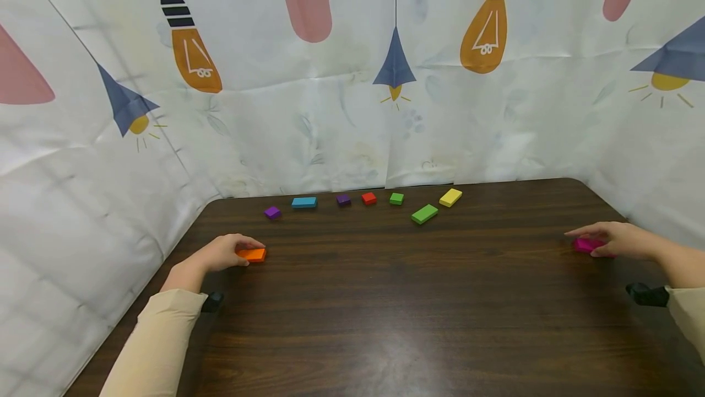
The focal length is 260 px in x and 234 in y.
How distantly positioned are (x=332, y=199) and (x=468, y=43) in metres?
0.476

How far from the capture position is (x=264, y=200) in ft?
2.377

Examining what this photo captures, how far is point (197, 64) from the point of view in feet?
1.578

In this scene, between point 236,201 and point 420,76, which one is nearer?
point 420,76

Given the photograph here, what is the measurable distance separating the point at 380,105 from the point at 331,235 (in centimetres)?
34.2

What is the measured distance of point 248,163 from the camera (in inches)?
25.37

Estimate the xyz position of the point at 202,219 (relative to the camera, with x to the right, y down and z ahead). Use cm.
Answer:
(-41.4, 5.8, 65.9)

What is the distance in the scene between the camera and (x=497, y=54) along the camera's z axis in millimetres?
472

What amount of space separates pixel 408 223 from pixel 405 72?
0.359 m

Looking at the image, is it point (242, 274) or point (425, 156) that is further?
point (425, 156)

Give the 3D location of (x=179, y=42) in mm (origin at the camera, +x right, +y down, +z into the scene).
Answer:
(-331, -313, 460)

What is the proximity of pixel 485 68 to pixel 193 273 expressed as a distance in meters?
0.639

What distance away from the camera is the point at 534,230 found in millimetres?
556

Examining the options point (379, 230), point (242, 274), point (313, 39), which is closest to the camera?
point (313, 39)

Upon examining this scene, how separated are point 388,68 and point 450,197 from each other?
35.0 centimetres

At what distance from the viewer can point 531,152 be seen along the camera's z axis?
2.118 feet

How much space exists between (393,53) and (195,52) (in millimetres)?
360

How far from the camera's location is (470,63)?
473 millimetres

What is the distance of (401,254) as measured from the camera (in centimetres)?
52.1

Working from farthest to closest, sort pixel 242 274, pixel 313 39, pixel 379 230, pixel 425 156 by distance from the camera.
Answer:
pixel 425 156, pixel 379 230, pixel 242 274, pixel 313 39

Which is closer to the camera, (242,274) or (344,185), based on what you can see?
(242,274)

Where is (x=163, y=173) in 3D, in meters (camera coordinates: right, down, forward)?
(-0.425, -0.059, 0.545)

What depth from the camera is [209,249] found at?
440mm
